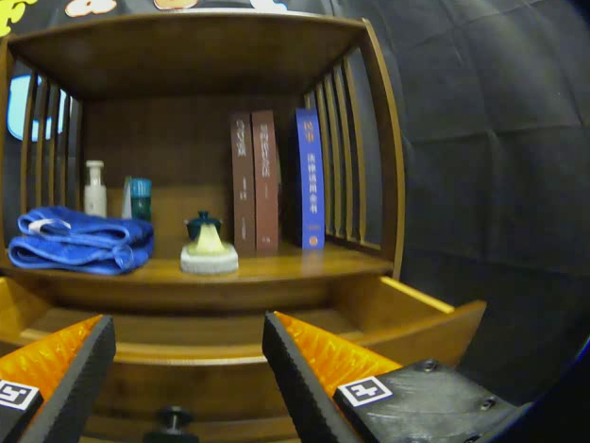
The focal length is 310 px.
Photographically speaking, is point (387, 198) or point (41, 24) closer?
point (387, 198)

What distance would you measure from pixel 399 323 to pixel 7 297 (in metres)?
0.485

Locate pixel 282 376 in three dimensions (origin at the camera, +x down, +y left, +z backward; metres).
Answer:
(0.072, -0.001, -0.113)

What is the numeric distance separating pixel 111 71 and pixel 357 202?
486 millimetres

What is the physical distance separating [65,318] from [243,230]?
33.7 cm

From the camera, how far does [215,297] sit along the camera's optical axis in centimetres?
45.7

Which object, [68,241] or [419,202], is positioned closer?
[68,241]

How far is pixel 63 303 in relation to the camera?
39.0 cm

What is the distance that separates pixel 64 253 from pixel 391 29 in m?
1.233

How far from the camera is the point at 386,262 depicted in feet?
1.324

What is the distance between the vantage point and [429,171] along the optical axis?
0.902 meters

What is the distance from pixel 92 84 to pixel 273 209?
0.442 metres

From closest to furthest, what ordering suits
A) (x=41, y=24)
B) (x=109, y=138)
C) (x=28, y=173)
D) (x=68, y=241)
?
1. (x=68, y=241)
2. (x=28, y=173)
3. (x=109, y=138)
4. (x=41, y=24)

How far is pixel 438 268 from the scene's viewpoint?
891 millimetres

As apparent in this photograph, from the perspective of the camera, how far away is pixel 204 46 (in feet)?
1.244

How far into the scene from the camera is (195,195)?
63.5cm

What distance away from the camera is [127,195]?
0.499m

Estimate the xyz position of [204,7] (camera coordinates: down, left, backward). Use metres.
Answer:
(-0.949, 0.268, -0.889)

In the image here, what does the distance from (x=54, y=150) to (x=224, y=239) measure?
0.393 meters

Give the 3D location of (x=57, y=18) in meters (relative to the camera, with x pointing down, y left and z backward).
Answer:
(-0.934, 0.847, -0.681)

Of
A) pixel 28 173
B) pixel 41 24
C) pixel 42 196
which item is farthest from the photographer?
pixel 41 24

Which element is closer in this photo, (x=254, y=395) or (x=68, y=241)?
(x=254, y=395)

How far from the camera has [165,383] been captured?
17.7 cm
